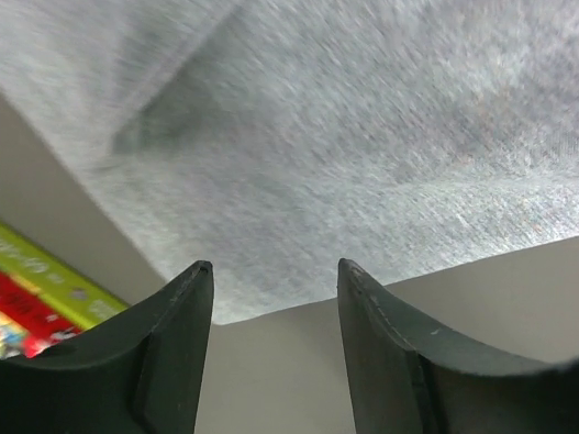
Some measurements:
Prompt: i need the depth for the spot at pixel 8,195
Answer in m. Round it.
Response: 0.22 metres

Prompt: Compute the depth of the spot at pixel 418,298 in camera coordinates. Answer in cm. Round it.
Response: 21 centimetres

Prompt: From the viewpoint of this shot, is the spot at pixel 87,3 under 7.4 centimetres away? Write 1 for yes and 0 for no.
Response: 0

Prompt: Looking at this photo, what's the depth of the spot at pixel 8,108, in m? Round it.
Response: 0.20 metres

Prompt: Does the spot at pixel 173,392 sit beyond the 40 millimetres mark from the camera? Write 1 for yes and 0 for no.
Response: 1

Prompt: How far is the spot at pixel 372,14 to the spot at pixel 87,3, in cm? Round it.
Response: 11 centimetres

